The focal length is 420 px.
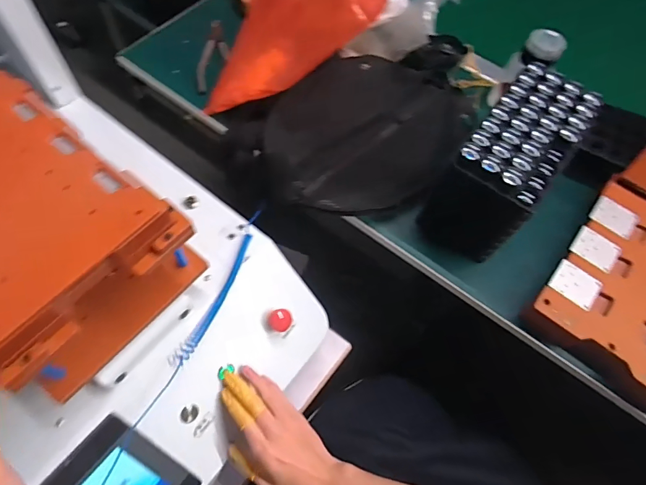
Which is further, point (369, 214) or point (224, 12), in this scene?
point (224, 12)

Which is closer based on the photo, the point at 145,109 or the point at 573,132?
the point at 573,132

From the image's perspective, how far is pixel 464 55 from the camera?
2.208 ft

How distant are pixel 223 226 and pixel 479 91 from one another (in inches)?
17.48

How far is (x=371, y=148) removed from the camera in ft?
1.872

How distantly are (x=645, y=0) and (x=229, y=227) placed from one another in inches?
26.44

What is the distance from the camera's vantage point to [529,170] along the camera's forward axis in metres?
0.426

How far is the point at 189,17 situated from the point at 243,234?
1.320 ft

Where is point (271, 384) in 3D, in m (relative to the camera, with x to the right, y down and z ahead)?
(-0.065, 0.175, 0.521)

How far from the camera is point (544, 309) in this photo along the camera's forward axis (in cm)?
47.4

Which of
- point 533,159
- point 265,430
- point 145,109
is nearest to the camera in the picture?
point 533,159

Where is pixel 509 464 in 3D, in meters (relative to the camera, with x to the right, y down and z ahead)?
(0.264, 0.316, 0.611)

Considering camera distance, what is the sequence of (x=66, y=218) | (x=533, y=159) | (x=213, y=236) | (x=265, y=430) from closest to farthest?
(x=66, y=218), (x=533, y=159), (x=265, y=430), (x=213, y=236)

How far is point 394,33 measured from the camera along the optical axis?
587 mm

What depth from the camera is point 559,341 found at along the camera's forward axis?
47.9cm

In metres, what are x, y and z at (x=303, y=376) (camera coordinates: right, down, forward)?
(-0.033, 0.215, 0.678)

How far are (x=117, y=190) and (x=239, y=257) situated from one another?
186mm

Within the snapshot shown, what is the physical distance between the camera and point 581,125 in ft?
1.512

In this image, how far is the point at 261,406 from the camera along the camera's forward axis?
491 millimetres

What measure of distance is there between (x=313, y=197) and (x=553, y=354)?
33.5 cm

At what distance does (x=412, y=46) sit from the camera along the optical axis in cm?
58.6

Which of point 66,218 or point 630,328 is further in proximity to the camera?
point 630,328

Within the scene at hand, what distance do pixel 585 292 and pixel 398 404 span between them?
0.325m
